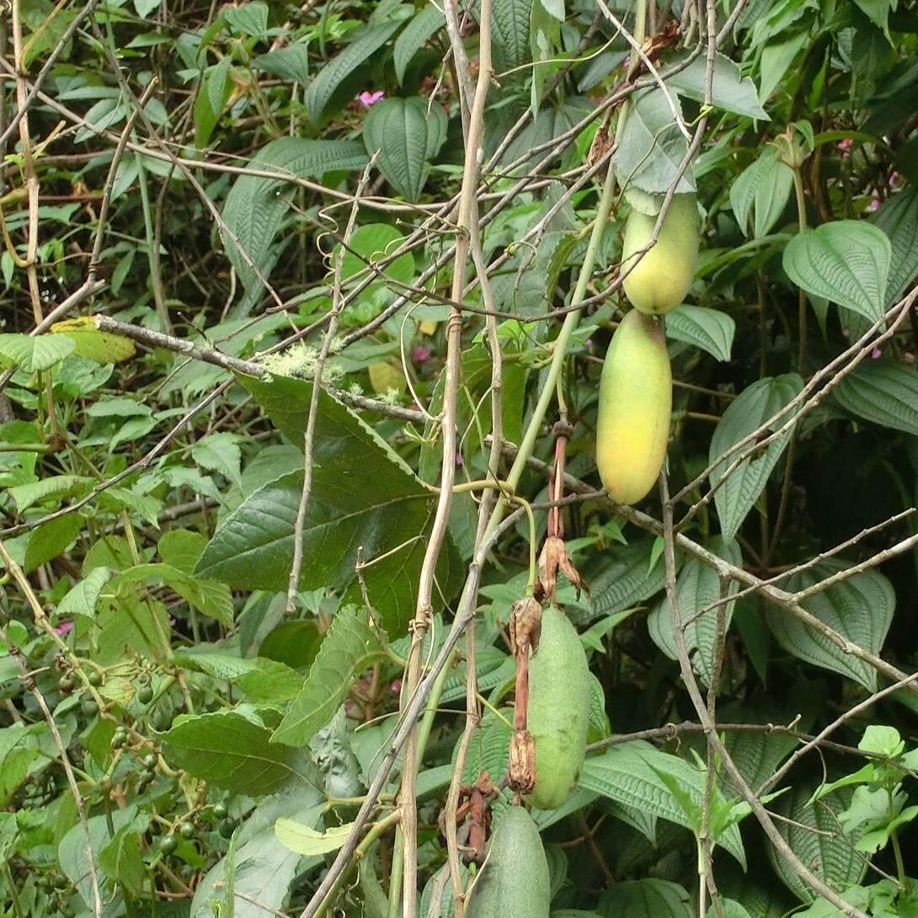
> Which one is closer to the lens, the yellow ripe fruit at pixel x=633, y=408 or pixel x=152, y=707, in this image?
yellow ripe fruit at pixel x=633, y=408
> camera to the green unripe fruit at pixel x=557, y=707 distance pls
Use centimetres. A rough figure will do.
89
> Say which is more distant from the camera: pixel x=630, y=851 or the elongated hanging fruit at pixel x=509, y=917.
pixel x=630, y=851
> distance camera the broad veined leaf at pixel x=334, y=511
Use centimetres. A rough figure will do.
97
